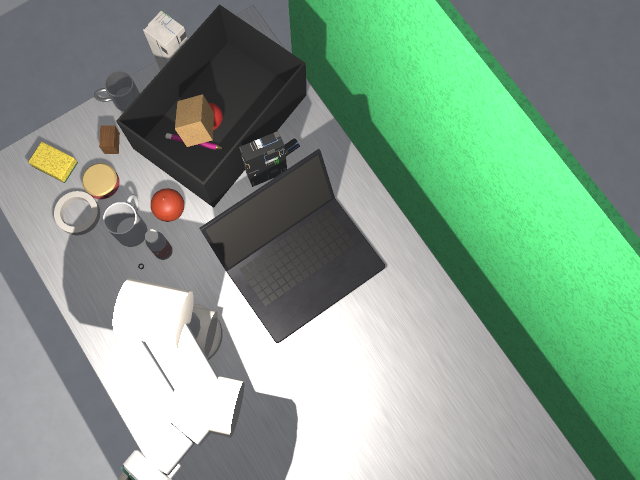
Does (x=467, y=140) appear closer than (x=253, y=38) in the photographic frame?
Yes

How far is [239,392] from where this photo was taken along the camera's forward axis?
1432 millimetres

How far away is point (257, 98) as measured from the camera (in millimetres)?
1951

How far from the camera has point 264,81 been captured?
196.3 cm

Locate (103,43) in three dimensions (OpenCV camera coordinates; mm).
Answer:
(-836, -759, 2943)

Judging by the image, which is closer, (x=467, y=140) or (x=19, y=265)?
(x=467, y=140)

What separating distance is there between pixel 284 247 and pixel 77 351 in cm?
115.4

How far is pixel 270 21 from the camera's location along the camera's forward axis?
2.97m

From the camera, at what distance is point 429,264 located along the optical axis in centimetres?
184.0

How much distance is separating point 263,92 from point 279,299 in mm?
543

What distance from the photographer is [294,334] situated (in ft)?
5.89

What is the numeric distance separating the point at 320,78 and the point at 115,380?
1077mm

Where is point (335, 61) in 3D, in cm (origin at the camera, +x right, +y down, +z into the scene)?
(4.2, -48.4, 206.6)

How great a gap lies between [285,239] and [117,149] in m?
0.48

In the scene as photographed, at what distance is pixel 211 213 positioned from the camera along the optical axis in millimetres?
1873

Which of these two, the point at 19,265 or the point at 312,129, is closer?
the point at 312,129

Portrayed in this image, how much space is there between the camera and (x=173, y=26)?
1765mm

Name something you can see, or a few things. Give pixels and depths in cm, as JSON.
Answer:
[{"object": "bottle", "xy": [158, 244], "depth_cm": 173.8}, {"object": "sponge", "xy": [53, 162], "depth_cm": 187.3}]
